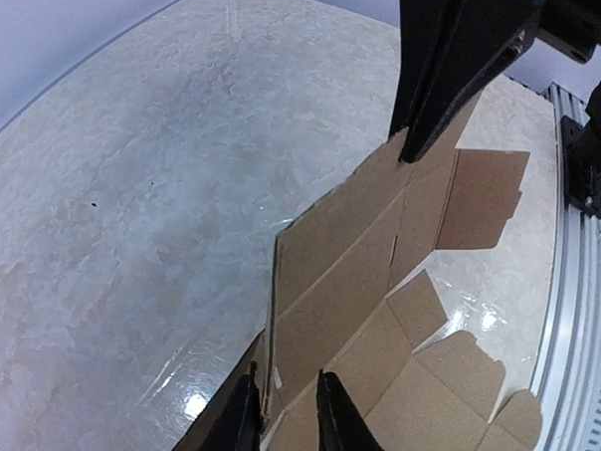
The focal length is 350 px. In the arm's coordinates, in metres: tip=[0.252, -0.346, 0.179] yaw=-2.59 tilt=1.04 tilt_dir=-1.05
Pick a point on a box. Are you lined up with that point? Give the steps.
Box: at (425, 395)
Where the gripper would land if lowered vertically: (277, 406)
Gap right in the picture ≈ 0.114 m
Gap up in the picture ≈ -0.002 m
Picture right, in the arm's axes = (cos(yaw), sin(yaw)) = (cos(-2.59), sin(-2.59)) = (-0.852, -0.524)
Picture up, in the arm's axes = (-sin(yaw), cos(yaw)) = (0.524, -0.852)
Move = gap right × picture right + gap up × picture up = 0.114 × (-0.852, -0.524) + (-0.002) × (0.524, -0.852) = (-0.098, -0.058) m
Target = tip + move = (0.252, -0.346) + (-0.098, -0.058) = (0.154, -0.404) m
Distance to move = √((-0.098)² + (-0.058)²) = 0.114 m
Lined up (within 0.02 m)? 0.114 ≥ 0.02, so no
